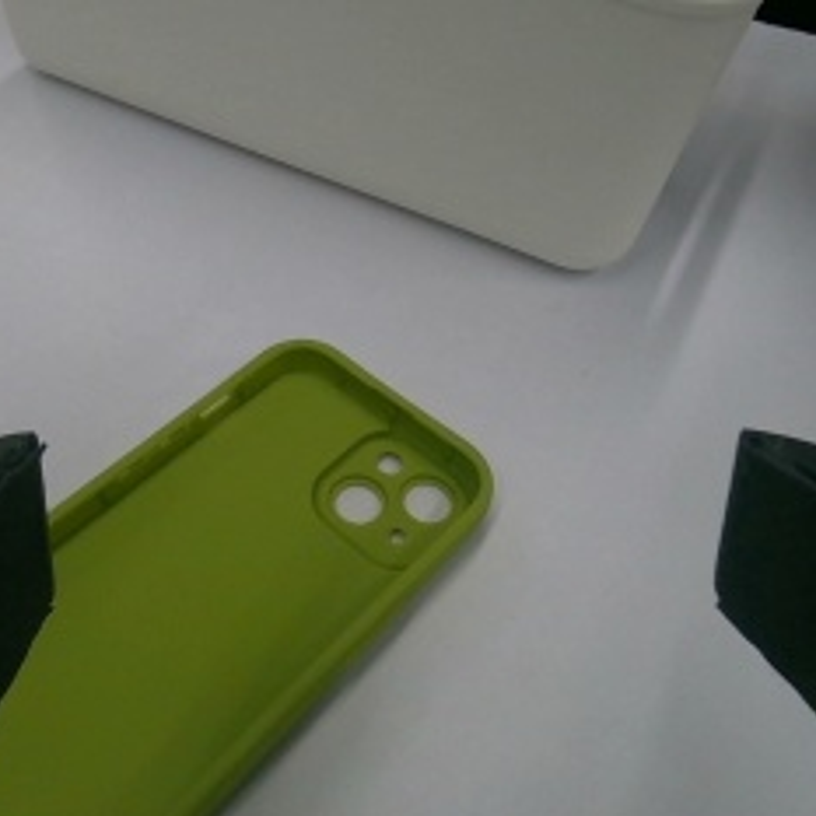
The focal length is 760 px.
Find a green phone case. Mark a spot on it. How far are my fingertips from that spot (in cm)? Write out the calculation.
Where the fingertips would meet: pixel (370, 470), depth ≈ 11.4 cm
Green phone case: pixel (239, 569), depth ≈ 18.8 cm
Forward = object depth - fingertip depth = 18.8 - 11.4 = 7.4 cm
Right of the fingertips ≈ -2.6 cm
Down from the fingertips ≈ 2.9 cm
Distance = √(forward² + right² + down²) = √(7.4² + (-2.6)² + 2.9²) = 8.4 cm
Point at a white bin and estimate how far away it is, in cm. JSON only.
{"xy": [499, 113], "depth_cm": 22.1}
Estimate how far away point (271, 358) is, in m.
0.218
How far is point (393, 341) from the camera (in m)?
0.235
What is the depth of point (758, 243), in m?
0.266
